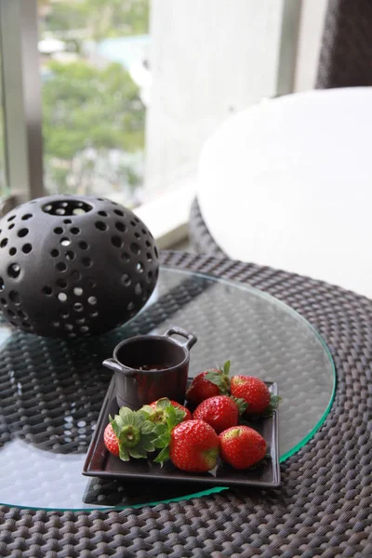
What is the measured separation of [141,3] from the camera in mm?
3439

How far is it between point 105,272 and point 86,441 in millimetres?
217

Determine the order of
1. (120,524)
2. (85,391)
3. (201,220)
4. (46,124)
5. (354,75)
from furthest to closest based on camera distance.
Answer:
(46,124) > (354,75) > (201,220) > (85,391) > (120,524)

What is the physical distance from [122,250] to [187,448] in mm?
315

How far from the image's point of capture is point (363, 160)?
1487 millimetres

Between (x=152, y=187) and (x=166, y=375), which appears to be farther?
(x=152, y=187)

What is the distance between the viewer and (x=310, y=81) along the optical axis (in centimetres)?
297

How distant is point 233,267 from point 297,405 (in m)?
0.43

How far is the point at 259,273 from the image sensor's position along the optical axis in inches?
48.3

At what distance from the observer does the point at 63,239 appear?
87cm

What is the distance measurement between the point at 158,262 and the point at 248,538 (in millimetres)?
434

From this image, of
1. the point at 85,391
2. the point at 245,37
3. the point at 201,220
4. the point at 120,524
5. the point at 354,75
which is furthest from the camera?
the point at 245,37

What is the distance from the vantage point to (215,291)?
45.4 inches

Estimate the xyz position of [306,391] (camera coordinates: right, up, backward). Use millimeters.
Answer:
(153, -144, -892)

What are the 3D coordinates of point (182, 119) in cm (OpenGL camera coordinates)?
(-1, 70, -308)

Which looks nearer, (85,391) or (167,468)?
(167,468)

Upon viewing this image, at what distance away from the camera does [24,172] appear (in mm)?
1844

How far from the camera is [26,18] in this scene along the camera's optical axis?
66.5 inches

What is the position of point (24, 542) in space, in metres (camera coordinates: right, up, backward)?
(-0.15, -0.24, -0.64)

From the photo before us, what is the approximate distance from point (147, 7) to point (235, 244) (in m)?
2.23

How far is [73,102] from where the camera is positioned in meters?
4.07

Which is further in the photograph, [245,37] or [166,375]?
[245,37]

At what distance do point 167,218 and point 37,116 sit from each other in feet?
2.41
